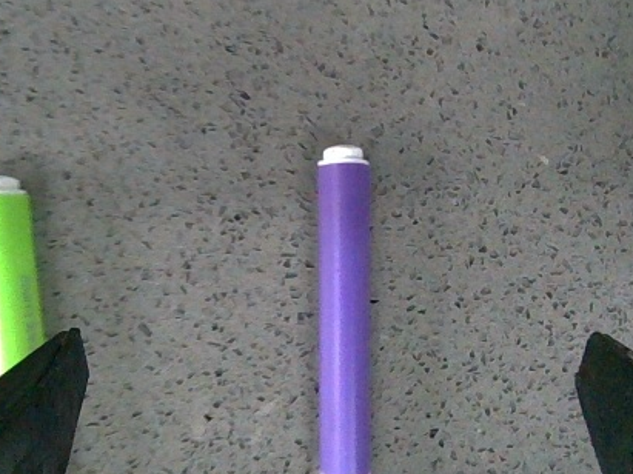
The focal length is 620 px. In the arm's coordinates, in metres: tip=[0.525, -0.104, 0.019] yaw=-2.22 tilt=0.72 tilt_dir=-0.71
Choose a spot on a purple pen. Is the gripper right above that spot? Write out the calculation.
Purple pen: at (347, 340)
Spot straight below the gripper: (281, 352)
Offset right in the picture ≈ 0.018 m
Offset up in the picture ≈ 0.004 m
Picture right, in the arm's axes = (cos(yaw), sin(yaw)) = (cos(-2.22), sin(-2.22)) = (-0.605, -0.797)
Picture up, in the arm's axes = (-sin(yaw), cos(yaw)) = (0.797, -0.605)
Move = offset right * picture right + offset up * picture up = 0.018 * (-0.605, -0.797) + 0.004 * (0.797, -0.605) = (-0.008, -0.017) m
New position = tip + move = (0.525, -0.104) + (-0.008, -0.017) = (0.517, -0.121) m
Length of the move = sqrt((-0.008)^2 + (-0.017)^2) = 0.019 m
Lined up (within 0.02 m)? 0.019 < 0.02, so yes
